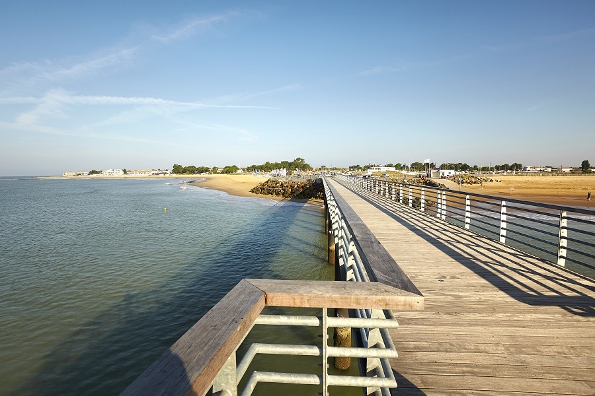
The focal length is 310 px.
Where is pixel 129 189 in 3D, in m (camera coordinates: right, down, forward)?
(-37.36, -1.84, 69.50)

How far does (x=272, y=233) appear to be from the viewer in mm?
17344

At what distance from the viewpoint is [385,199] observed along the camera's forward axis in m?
18.3

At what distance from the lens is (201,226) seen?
20078 mm

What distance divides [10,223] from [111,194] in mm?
33181

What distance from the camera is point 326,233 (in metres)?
17.3

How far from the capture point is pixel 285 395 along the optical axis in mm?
5148

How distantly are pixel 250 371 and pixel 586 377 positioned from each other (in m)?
5.00

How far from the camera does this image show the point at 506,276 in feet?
16.0

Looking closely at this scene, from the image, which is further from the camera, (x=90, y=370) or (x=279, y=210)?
(x=279, y=210)

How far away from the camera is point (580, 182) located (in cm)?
4584

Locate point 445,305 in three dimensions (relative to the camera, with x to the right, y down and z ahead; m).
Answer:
(1.81, 1.31, 3.79)

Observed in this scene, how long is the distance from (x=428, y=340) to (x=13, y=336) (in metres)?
8.88

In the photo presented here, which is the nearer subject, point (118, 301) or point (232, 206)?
point (118, 301)

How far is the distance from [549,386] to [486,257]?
403 centimetres

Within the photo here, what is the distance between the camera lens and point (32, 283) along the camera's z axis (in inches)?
407

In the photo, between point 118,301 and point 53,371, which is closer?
point 53,371

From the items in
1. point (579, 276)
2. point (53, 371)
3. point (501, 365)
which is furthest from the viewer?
point (53, 371)

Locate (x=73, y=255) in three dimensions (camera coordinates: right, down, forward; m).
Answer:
(-9.90, 2.55, 13.75)

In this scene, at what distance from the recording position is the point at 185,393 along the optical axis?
1060 mm

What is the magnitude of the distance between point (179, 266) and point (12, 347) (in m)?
5.37

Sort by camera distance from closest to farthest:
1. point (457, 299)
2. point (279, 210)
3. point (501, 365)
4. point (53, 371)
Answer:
1. point (501, 365)
2. point (457, 299)
3. point (53, 371)
4. point (279, 210)

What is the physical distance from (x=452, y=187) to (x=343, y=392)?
1579 inches
